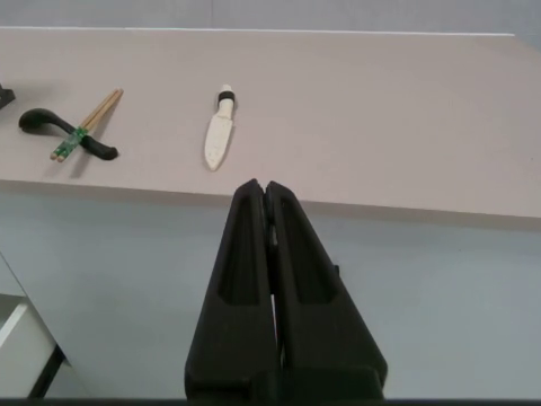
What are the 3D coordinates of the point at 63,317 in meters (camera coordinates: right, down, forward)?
(-0.331, 0.183, 0.558)

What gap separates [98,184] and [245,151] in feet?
0.531

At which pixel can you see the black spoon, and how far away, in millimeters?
(49, 120), 420 millimeters

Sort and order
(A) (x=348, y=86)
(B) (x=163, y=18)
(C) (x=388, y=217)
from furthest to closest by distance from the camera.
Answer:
(B) (x=163, y=18)
(A) (x=348, y=86)
(C) (x=388, y=217)

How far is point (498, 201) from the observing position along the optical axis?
14.68 inches

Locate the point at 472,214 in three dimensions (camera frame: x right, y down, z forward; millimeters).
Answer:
(191, 11, 366)

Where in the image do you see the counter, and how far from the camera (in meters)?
[387, 147], 0.442 meters

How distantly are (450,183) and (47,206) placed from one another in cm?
43.5

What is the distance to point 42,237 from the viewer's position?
1.413ft

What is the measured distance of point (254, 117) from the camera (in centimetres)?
48.8

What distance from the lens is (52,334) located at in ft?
1.973

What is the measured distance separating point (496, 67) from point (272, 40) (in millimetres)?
417

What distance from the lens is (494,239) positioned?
1.305 feet

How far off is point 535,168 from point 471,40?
521 millimetres

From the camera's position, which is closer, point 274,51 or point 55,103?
point 55,103

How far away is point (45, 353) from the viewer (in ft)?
1.996

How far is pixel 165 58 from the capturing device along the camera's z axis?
2.176 feet

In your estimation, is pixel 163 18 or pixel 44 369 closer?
pixel 44 369

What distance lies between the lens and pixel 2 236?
435 mm

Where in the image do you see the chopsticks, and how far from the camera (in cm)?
[91, 116], 44.8 cm

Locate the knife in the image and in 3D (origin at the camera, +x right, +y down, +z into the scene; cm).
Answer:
(221,133), at (-5.9, -8.2, 43.2)
